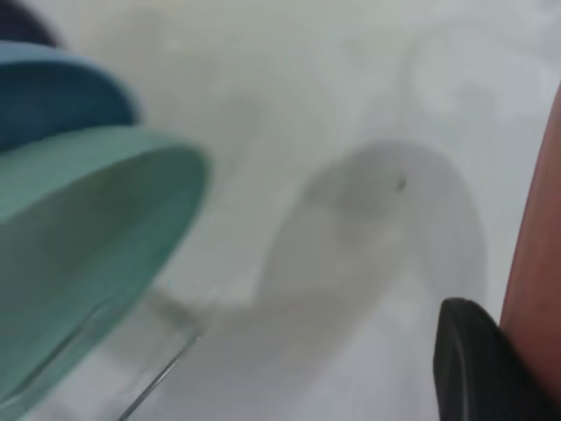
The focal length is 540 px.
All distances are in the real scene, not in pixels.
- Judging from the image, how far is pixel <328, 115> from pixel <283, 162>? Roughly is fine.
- 2in
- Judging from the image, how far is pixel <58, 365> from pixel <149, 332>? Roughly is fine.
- 2in
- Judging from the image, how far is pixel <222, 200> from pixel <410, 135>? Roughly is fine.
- 5in
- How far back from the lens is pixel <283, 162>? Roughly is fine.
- 14in
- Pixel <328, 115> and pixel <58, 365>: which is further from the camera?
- Pixel <328, 115>
